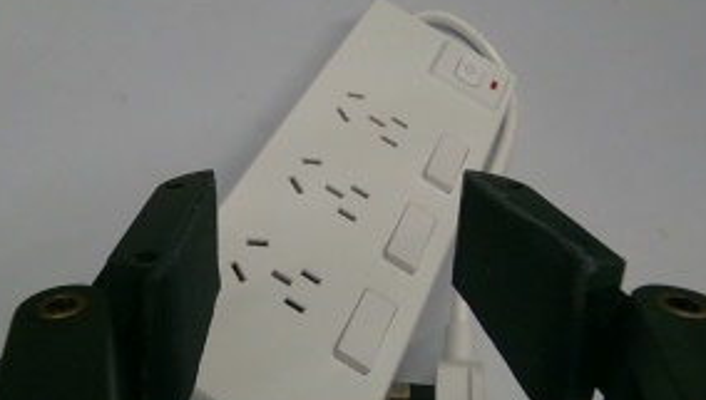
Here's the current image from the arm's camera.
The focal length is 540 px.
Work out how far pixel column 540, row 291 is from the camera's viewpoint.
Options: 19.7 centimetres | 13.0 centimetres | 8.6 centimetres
8.6 centimetres
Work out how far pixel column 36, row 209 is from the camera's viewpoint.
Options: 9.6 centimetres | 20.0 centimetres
20.0 centimetres
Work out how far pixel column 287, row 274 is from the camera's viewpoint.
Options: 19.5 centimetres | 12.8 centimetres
19.5 centimetres
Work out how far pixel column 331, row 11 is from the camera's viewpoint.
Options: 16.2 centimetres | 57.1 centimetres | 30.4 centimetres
30.4 centimetres
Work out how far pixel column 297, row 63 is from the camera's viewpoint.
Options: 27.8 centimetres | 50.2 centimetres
27.8 centimetres
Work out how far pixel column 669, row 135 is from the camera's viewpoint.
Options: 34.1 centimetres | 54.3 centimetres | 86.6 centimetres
34.1 centimetres
